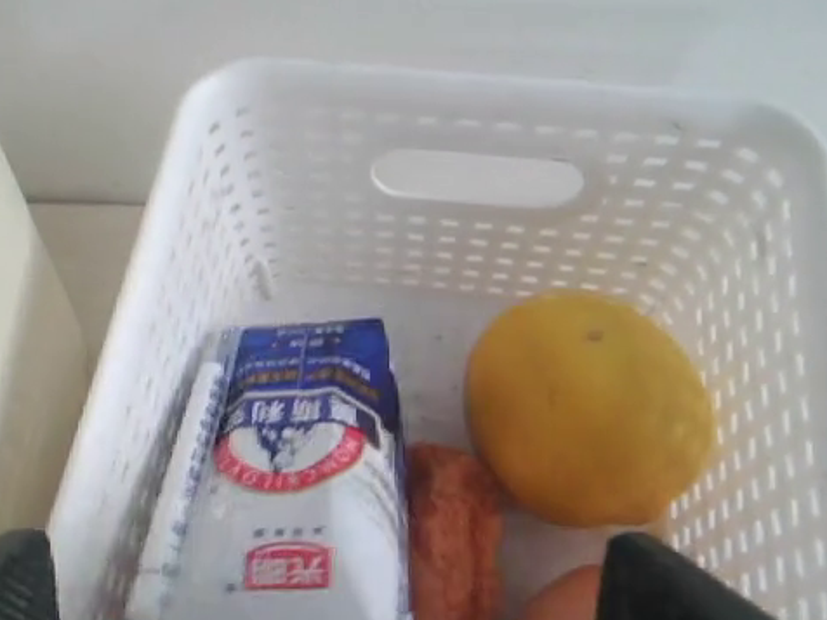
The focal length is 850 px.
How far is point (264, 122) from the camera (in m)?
0.214
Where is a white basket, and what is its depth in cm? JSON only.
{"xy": [701, 219], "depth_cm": 21.6}
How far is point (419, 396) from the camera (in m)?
0.255
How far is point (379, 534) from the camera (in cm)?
17.3
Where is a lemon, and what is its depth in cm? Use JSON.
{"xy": [589, 405], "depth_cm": 20.0}
